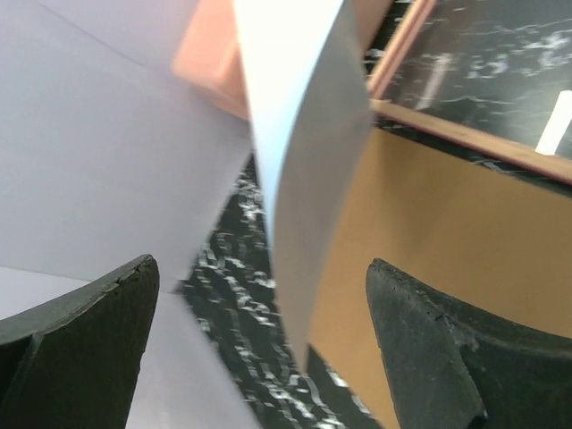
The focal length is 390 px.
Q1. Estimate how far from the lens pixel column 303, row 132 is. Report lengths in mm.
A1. 179 millimetres

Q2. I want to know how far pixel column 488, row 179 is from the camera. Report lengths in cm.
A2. 42.7 centimetres

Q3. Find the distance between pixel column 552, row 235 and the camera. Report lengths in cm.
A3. 37.0 centimetres

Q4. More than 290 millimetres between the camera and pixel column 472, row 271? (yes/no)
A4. yes

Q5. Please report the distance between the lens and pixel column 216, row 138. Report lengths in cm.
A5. 75.1 centimetres

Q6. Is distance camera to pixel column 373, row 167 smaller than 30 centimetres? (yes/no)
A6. no

